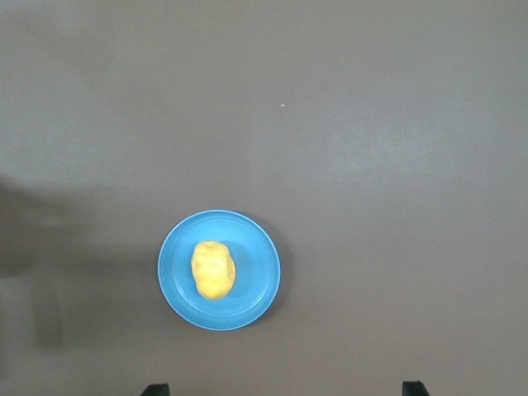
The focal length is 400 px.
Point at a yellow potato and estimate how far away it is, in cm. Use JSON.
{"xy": [212, 264], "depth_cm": 60.1}
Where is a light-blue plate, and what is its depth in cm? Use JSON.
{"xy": [252, 249], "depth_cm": 64.7}
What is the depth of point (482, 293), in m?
0.662
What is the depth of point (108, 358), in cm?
67.6
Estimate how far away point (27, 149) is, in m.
0.633
